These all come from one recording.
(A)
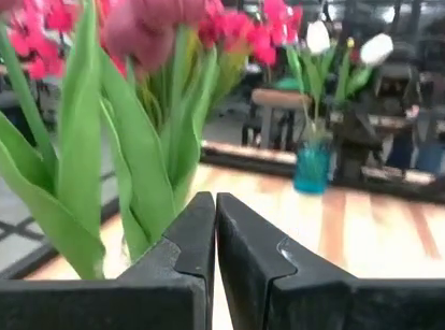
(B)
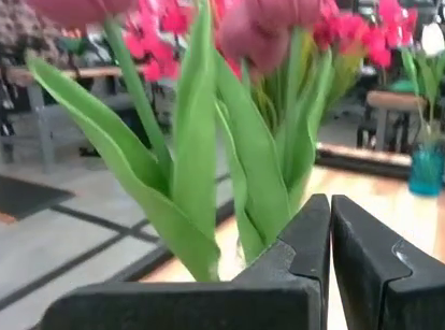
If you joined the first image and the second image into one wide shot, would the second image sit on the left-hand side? Yes.
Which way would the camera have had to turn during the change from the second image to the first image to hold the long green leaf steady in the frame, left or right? Left.
